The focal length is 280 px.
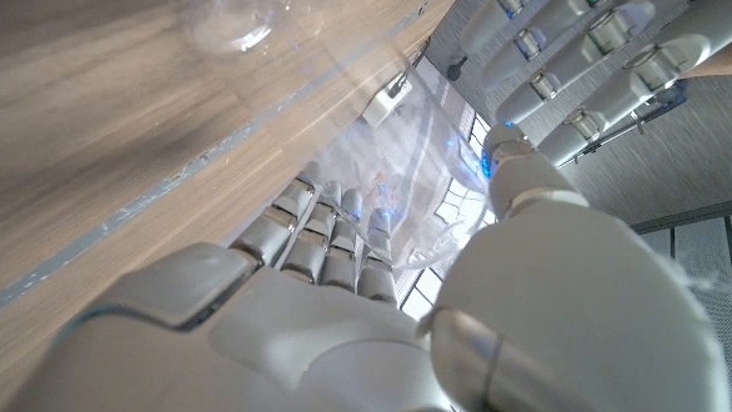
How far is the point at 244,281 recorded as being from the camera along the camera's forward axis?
75mm

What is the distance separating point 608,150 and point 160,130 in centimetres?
218.8

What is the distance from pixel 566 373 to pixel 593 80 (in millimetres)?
2011

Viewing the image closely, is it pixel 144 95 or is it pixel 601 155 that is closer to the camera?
pixel 144 95

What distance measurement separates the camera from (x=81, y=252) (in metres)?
0.165

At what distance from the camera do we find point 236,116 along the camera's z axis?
0.652 ft

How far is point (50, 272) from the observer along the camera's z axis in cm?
15.4

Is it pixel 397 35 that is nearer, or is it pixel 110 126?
pixel 110 126

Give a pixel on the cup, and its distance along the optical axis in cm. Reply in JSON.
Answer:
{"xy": [234, 15], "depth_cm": 10.8}

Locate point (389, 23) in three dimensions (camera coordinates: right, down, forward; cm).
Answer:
(2.5, -19.0, 32.4)

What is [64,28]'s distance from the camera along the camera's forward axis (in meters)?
0.082

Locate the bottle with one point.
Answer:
(415, 174)

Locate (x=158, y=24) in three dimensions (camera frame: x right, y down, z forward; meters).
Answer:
(-0.078, -0.063, 0.105)

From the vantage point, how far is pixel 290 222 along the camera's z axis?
118 mm

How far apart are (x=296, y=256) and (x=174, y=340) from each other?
0.190 ft

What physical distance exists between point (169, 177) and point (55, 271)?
3.09 inches

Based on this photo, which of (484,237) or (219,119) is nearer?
(484,237)

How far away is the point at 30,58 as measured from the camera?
80 mm

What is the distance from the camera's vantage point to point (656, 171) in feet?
5.343
